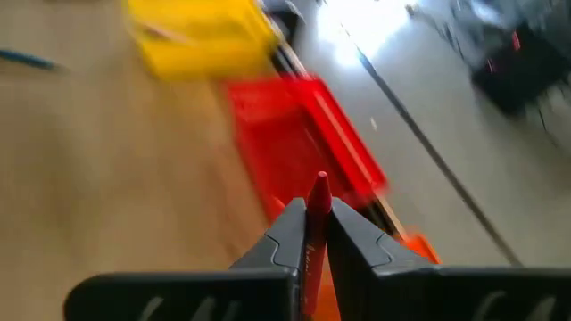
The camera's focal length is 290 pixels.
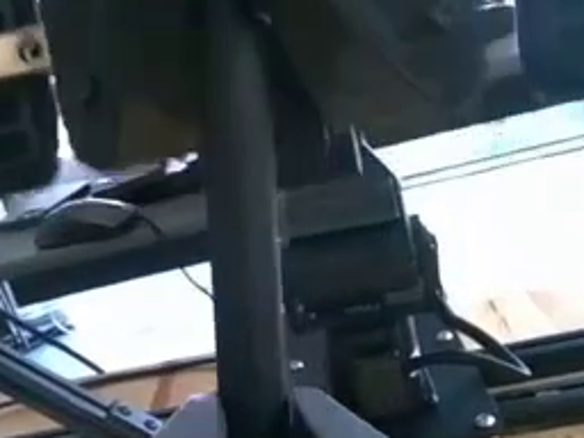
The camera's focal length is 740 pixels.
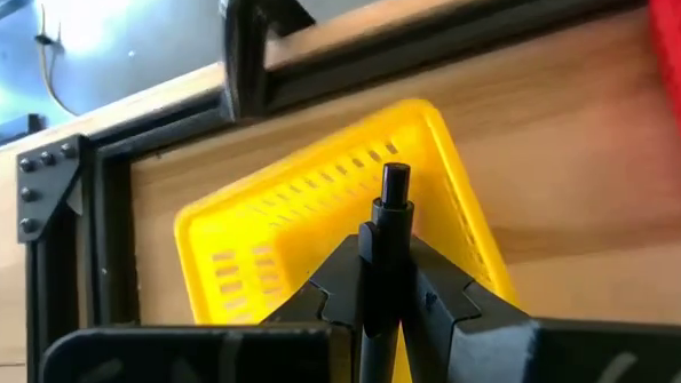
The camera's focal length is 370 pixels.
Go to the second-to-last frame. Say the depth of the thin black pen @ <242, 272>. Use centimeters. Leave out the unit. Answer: 10.0
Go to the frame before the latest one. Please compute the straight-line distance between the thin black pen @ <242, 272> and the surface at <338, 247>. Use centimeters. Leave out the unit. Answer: 31.1
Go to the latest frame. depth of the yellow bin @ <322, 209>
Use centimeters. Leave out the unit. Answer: 19.9
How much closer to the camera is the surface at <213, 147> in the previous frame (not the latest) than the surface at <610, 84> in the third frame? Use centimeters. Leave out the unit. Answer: 4.4
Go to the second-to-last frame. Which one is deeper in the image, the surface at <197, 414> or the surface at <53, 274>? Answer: surface at <53, 274>
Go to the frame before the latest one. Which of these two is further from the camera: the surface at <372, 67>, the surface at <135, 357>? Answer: surface at <135, 357>
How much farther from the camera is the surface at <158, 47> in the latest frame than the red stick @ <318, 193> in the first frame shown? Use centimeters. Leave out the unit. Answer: 95.4
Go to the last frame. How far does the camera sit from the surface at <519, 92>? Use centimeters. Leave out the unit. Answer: 16.5
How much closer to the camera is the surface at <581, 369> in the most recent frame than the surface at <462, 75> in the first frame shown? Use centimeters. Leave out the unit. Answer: 230.4
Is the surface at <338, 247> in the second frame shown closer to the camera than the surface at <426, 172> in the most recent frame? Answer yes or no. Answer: No.
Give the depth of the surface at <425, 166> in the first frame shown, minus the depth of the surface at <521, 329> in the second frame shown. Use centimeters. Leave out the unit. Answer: 108.7
